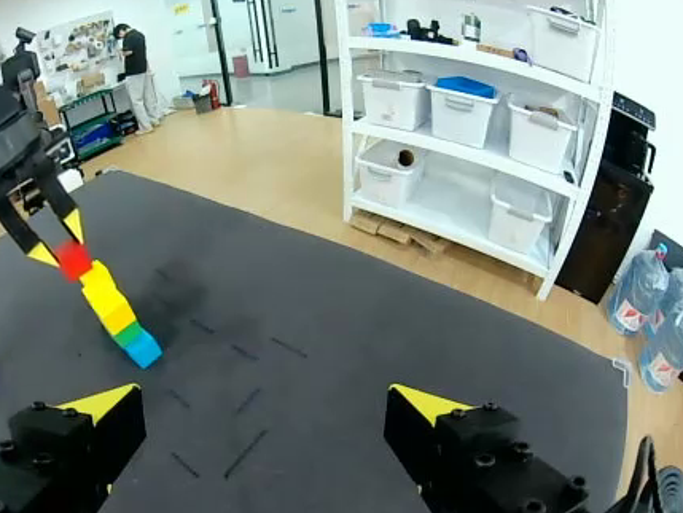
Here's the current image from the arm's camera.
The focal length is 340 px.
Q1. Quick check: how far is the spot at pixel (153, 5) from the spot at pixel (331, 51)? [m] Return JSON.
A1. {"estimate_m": 2.80}

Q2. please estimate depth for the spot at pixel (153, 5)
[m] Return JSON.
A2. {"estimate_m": 3.16}

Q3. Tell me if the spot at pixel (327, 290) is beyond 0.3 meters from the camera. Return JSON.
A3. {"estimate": true}

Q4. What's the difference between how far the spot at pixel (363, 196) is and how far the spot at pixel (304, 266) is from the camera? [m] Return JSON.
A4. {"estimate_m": 1.28}

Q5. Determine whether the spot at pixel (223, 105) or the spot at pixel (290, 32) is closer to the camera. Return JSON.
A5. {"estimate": "spot at pixel (290, 32)"}

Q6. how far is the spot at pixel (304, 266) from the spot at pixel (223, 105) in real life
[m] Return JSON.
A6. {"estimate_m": 4.44}

